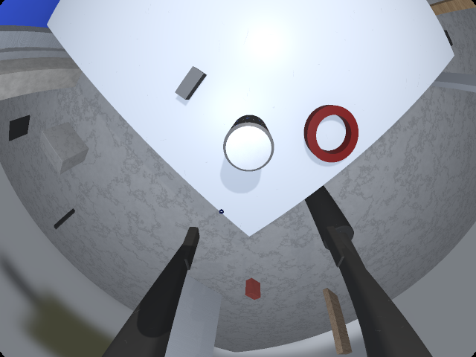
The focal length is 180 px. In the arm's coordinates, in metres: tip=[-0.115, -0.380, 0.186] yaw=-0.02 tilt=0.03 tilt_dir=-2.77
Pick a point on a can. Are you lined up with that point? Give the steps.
Can: pixel (248, 144)
Spot straight below the gripper: (257, 151)
Offset right in the picture ≈ -0.011 m
Offset up in the picture ≈ 0.009 m
Picture right, in the arm's axes = (cos(yaw), sin(yaw)) = (cos(-0.02), sin(-0.02)) = (1.000, -0.020)
Picture up, in the arm's axes = (-sin(yaw), cos(yaw)) = (0.020, 1.000)
Move = offset right × picture right + offset up × picture up = -0.011 × (1.000, -0.020) + 0.009 × (0.020, 1.000) = (-0.011, 0.009) m
Goal = tip + move = (-0.115, -0.380) + (-0.011, 0.009) = (-0.126, -0.371) m
Distance to move = √((-0.011)² + 0.009²) = 0.014 m
Lined up (within 0.02 m)? 0.014 < 0.02, so yes
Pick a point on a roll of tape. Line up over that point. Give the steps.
Roll of tape: pixel (348, 138)
Spot straight below the gripper: (257, 151)
Offset right in the picture ≈ 0.187 m
Offset up in the picture ≈ 0.004 m
Picture right, in the arm's axes = (cos(yaw), sin(yaw)) = (cos(-0.02), sin(-0.02)) = (1.000, -0.020)
Picture up, in the arm's axes = (-sin(yaw), cos(yaw)) = (0.020, 1.000)
Move = offset right × picture right + offset up × picture up = 0.187 × (1.000, -0.020) + 0.004 × (0.020, 1.000) = (0.187, 0.000) m
Goal = tip + move = (-0.115, -0.380) + (0.187, 0.000) = (0.072, -0.380) m
Distance to move = √(0.187² + 0.000²) = 0.187 m
Lined up to begin with (within 0.02 m)? 0.187 ≥ 0.02, so no
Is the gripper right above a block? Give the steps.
Block: pixel (190, 83)
Spot straight below the gripper: (257, 151)
Offset right in the picture ≈ -0.114 m
Offset up in the picture ≈ 0.099 m
Picture right, in the arm's axes = (cos(yaw), sin(yaw)) = (cos(-0.02), sin(-0.02)) = (1.000, -0.020)
Picture up, in the arm's axes = (-sin(yaw), cos(yaw)) = (0.020, 1.000)
Move = offset right × picture right + offset up × picture up = -0.114 × (1.000, -0.020) + 0.099 × (0.020, 1.000) = (-0.112, 0.101) m
Goal = tip + move = (-0.115, -0.380) + (-0.112, 0.101) = (-0.227, -0.279) m
Distance to move = √((-0.112)² + 0.101²) = 0.151 m
Lined up (within 0.02 m)? 0.151 ≥ 0.02, so no
